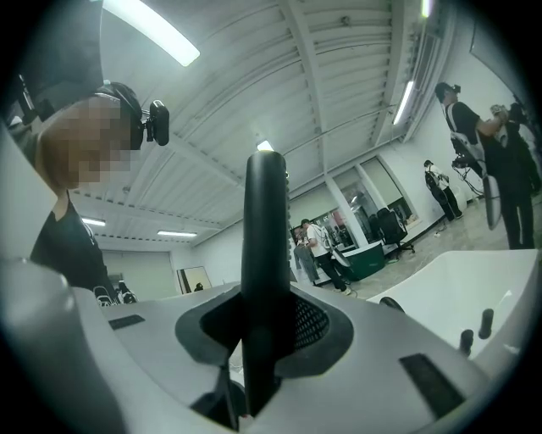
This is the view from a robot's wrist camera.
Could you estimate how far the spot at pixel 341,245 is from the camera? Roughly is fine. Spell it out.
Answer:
three hundred one centimetres
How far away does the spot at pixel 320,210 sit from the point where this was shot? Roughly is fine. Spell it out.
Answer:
three hundred twenty-nine centimetres
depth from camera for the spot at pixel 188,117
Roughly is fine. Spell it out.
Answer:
one hundred ten centimetres
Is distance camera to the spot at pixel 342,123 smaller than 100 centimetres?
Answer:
no
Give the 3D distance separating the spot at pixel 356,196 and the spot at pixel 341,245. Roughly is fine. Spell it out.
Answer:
one hundred thirty-six centimetres
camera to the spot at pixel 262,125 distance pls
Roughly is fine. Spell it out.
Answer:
one hundred fifty-nine centimetres
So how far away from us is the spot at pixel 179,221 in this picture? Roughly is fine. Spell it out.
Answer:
two hundred eighty centimetres
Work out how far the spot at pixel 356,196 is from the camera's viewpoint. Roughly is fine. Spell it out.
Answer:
two hundred ninety-nine centimetres
